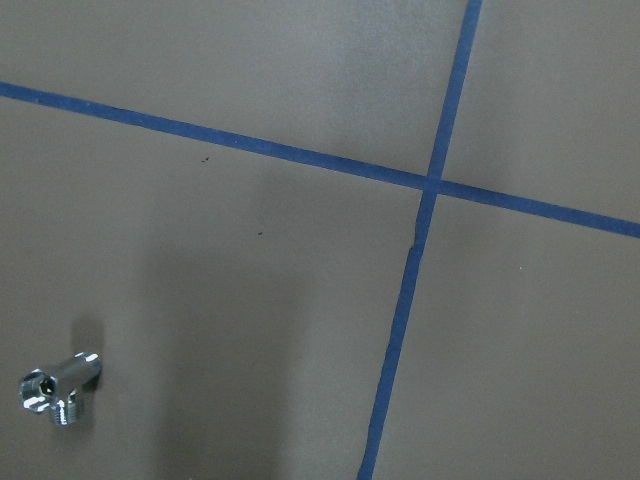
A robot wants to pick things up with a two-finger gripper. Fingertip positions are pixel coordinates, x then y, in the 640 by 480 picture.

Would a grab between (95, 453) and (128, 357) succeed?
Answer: No

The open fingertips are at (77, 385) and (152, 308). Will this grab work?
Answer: No

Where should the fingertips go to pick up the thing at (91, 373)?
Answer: [[30, 429], [104, 353]]

